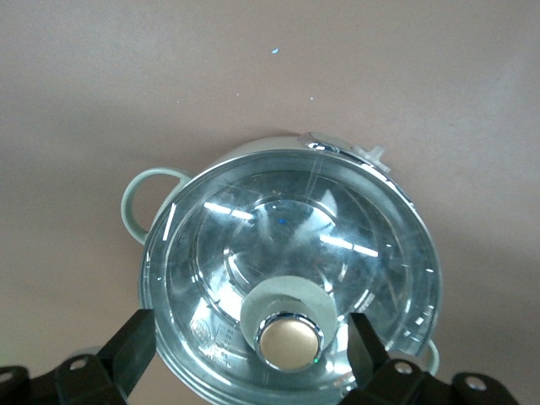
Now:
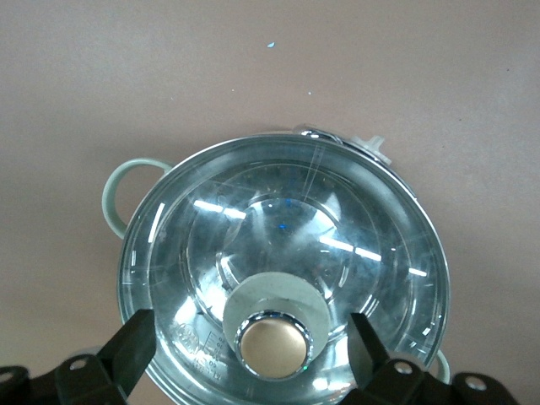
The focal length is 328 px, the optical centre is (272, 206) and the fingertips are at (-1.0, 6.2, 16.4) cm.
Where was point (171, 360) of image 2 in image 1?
[188, 353]
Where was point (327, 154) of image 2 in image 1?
[330, 165]
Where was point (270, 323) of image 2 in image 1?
[285, 322]
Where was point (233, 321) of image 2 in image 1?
[251, 321]
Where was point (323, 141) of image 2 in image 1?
[330, 155]
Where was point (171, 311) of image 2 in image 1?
[185, 307]
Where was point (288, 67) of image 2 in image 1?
[291, 73]
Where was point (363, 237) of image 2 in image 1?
[360, 235]
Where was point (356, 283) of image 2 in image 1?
[354, 277]
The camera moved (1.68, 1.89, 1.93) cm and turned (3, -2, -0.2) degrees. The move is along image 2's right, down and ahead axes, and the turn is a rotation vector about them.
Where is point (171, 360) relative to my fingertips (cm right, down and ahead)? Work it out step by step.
Same point in image 1: (188, 353)
Lens distortion: small
Without the rotation = (188, 353) rotated by (-3, 2, 0.2) degrees = (198, 373)
Parallax in x = 198 - 171 = 27 px
Pixels from centre = 198 - 272 = -74 px
Depth = (focal length * move right - pixels from centre * move ahead) / parallax = (328 * 1.68 - (-74) * 1.93) / 27 = (551.04 - (-142.82)) / 27 = 693.86 / 27 = 25.7 cm
Right of the camera: about -8.0 cm
Down from the camera: about 12.2 cm
From the fingertips = (right, down, depth) - fingertips = (-8.0, 12.2, 25.7) - (-1.0, 6.2, 16.4) = (-7.0, 6.0, 9.3) cm
Is that point where the fingertips would close? no
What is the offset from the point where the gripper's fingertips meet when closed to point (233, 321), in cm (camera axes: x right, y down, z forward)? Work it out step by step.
Same point in image 1: (251, 321)
Lens distortion: small
Without the rotation = (251, 321) rotated by (-3, 2, 0.2) degrees = (262, 340)
Parallax in x = 262 - 233 = 29 px
Pixels from centre = 262 - 272 = -10 px
Depth = (focal length * move right - pixels from centre * move ahead) / parallax = (328 * 1.68 - (-10) * 1.93) / 29 = (551.04 - (-19.3)) / 29 = 570.34 / 29 = 19.7 cm
Right of the camera = (x - centre x) * depth / focal length = (233 - 272) * 19.7 / 328 = -2.3 cm
Down from the camera = (y - centre y) * depth / focal length = (321 - 206) * 19.7 / 328 = 6.9 cm
From the fingertips = (right, down, depth) - fingertips = (-2.3, 6.9, 19.7) - (-1.0, 6.2, 16.4) = (-1.3, 0.7, 3.3) cm
Is that point where the fingertips would close? no
